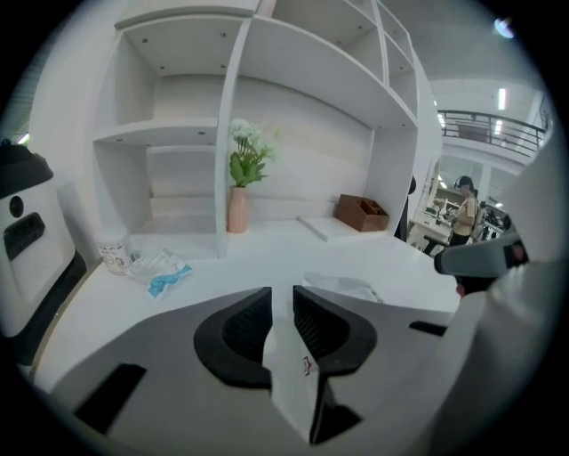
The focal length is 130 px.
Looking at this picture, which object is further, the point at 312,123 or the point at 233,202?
the point at 312,123

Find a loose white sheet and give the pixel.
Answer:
(292, 374)

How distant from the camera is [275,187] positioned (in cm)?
48.8

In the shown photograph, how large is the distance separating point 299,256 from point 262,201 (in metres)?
0.255

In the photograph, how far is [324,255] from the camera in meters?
0.326

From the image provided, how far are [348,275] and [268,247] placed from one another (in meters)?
0.195

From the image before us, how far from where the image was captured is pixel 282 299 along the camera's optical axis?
194 mm

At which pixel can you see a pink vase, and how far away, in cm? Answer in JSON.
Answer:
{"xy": [238, 211], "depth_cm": 35.4}

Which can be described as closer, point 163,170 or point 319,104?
point 163,170

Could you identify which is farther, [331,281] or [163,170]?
[163,170]

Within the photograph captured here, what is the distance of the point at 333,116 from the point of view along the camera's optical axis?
0.452 metres

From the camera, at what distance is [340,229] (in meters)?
0.475

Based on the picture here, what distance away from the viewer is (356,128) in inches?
19.98

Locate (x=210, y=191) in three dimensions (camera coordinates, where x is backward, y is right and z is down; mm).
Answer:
(-409, -241, -108)

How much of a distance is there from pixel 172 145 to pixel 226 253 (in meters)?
0.368

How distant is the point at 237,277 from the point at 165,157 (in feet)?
1.398

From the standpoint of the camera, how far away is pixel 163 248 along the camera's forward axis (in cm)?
20.4

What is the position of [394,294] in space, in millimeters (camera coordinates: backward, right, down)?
(-209, 228, 143)

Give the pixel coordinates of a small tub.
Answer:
(113, 256)

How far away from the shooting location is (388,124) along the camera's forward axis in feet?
1.398
